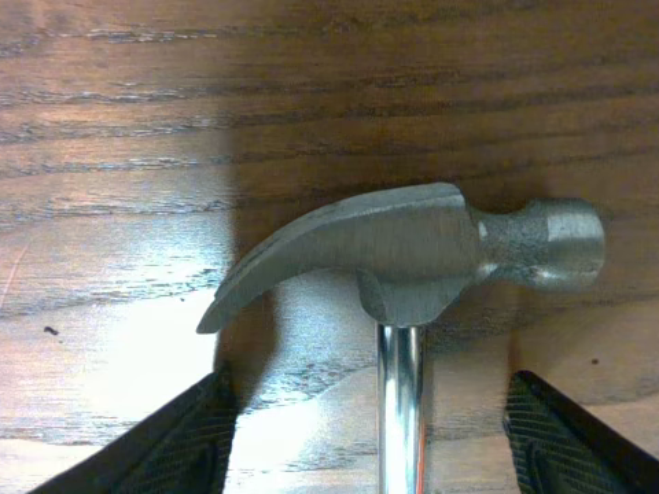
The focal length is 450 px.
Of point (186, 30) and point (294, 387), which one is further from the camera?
point (294, 387)

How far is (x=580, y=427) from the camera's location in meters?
0.068

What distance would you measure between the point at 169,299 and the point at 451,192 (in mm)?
59

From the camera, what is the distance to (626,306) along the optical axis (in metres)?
0.086

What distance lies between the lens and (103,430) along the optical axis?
0.106 m

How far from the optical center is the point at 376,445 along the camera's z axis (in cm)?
10.3

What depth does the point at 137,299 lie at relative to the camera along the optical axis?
0.093 metres

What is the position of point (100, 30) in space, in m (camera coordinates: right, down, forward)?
(-0.037, -0.035, 0.075)

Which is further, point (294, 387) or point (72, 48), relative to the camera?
point (294, 387)

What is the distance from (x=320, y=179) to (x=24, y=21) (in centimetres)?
5.4

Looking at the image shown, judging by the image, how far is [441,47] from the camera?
7.2 centimetres

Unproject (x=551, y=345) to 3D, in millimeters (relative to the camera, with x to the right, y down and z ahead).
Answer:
(47, 21, 90)

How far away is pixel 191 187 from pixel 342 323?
0.129ft

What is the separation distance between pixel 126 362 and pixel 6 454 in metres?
0.042

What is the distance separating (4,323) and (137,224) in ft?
0.124

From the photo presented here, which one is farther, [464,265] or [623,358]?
[623,358]

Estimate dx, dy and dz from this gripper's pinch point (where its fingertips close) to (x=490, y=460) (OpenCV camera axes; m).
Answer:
(0.030, 0.016, 0.008)

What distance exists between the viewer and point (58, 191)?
0.281 ft

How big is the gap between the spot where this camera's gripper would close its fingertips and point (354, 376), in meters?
0.007

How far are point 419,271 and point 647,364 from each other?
6.2cm

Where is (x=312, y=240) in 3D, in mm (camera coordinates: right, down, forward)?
(-3, -1, 72)

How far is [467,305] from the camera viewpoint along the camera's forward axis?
0.289 feet

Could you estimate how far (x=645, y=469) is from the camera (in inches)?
2.25

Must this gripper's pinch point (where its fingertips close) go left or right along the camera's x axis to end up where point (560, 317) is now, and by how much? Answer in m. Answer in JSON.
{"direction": "right", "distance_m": 0.039}
